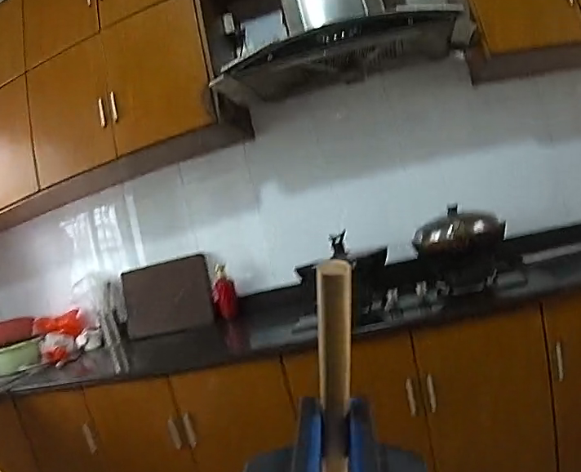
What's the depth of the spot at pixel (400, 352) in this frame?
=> 1.29 meters
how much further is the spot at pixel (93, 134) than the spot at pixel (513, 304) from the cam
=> 0.48 meters
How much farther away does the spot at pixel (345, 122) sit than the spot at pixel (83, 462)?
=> 0.29 meters
